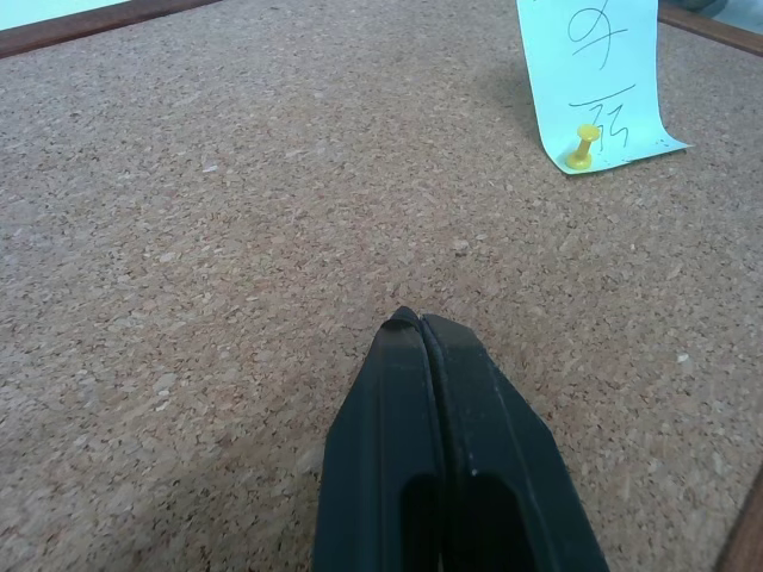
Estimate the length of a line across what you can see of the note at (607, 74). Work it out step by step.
True size ≈ 4.4 cm
Endpoints: (532, 91), (655, 65)
Size in pixels = √((655 - 532)² + (91 - 65)²) = 126 px
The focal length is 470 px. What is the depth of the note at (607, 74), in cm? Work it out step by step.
Distance = focal length · true size / size in pixels = 470 · 4.4 / 126 = 16.4 cm
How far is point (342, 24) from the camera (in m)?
0.205
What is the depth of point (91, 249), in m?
0.116
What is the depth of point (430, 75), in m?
0.180
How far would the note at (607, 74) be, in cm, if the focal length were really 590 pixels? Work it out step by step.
Distance = focal length · true size / size in pixels = 590 · 4.4 / 126 = 20.6 cm
